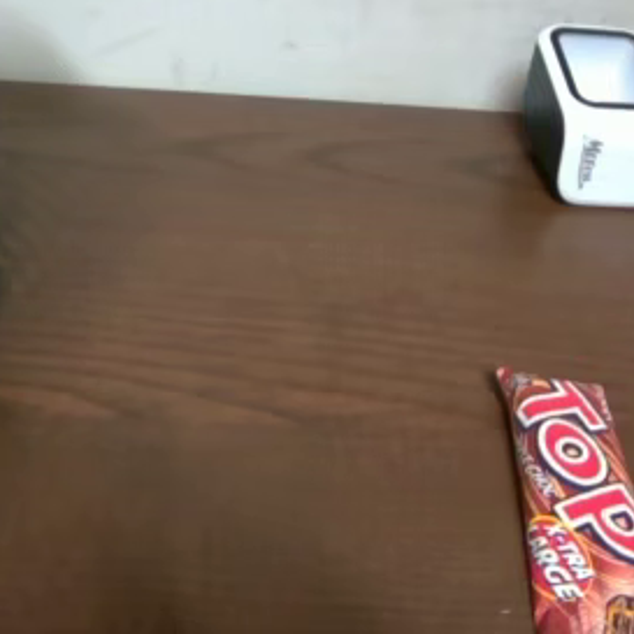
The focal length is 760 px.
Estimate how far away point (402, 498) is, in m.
0.296
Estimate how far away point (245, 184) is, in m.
0.495
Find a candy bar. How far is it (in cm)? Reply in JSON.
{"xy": [600, 595], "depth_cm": 25.0}
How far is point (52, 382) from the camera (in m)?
0.332
